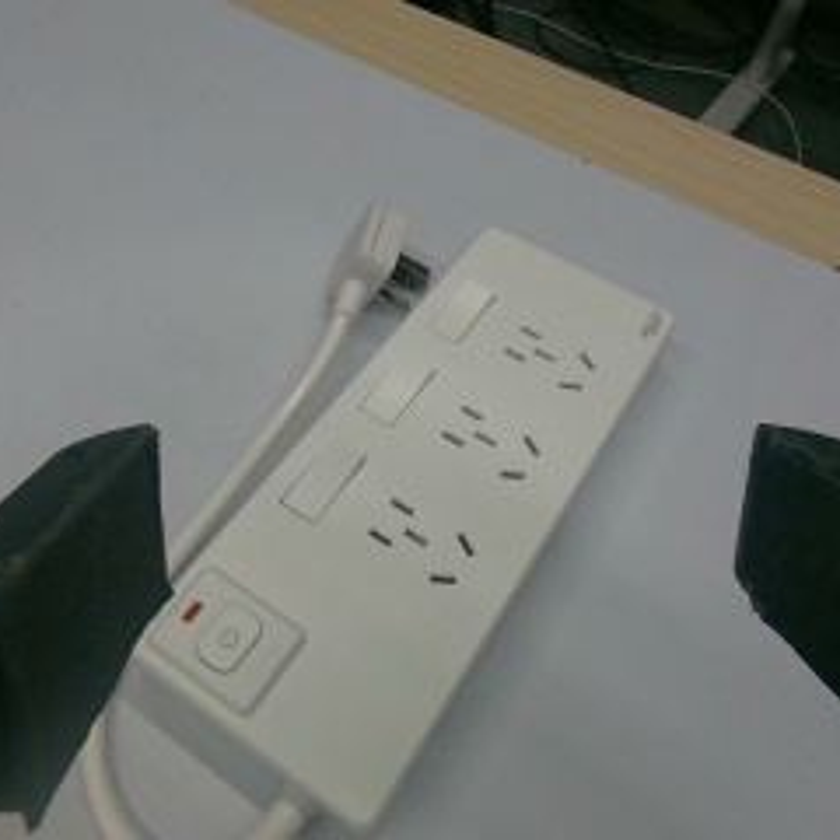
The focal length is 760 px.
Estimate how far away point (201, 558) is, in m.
0.231
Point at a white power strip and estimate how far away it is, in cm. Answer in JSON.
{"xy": [323, 628], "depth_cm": 22.0}
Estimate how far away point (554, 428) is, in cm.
26.1
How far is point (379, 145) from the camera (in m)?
0.378
